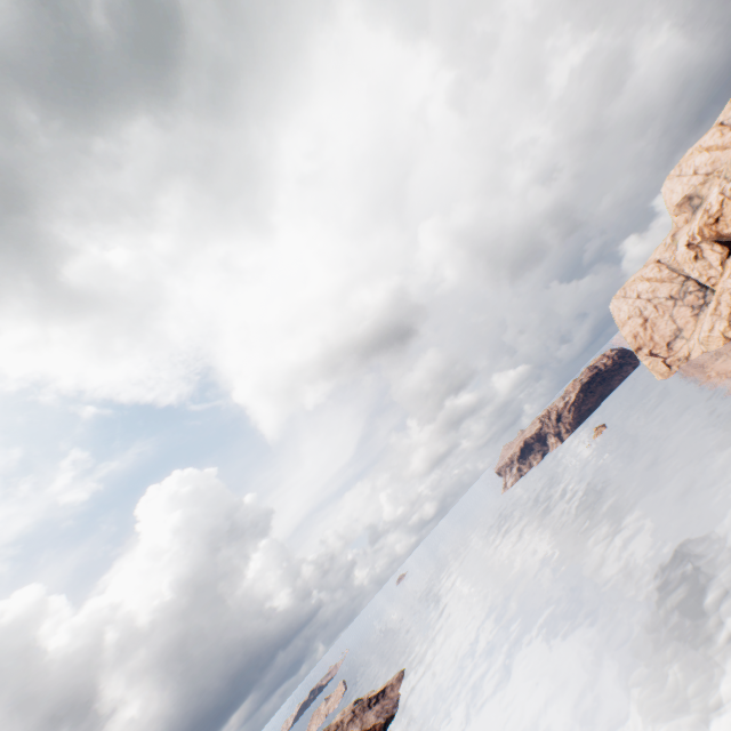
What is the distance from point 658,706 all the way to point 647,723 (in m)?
1.95

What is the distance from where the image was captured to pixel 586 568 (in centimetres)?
6719

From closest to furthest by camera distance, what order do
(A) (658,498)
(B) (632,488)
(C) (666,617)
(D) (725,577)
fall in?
(D) (725,577) < (C) (666,617) < (A) (658,498) < (B) (632,488)

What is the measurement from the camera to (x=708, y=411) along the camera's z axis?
2891 inches

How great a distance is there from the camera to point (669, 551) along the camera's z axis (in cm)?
5131

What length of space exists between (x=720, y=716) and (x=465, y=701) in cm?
5073

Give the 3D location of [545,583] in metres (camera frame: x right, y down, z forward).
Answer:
(37.81, 45.73, 76.81)

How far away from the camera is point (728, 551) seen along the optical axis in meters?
42.8

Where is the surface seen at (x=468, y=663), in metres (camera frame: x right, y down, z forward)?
(22.22, 63.95, 78.56)

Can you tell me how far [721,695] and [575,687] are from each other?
20.3 m

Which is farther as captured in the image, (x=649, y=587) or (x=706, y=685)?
(x=649, y=587)

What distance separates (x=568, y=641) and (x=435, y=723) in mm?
35877

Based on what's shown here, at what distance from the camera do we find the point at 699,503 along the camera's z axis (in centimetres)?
5384

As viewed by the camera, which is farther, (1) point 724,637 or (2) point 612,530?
(2) point 612,530

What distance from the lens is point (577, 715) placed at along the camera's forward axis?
43062 millimetres

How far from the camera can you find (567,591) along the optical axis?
66812 mm

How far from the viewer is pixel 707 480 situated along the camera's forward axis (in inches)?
2223

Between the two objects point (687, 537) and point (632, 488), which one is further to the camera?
point (632, 488)

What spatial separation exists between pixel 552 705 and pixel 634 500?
40.7 metres

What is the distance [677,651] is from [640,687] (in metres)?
5.50

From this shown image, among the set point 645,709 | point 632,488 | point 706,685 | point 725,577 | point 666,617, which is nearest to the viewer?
point 706,685

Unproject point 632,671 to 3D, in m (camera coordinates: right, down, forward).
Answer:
(30.10, 34.48, 41.25)

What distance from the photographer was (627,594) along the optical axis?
51.9 m
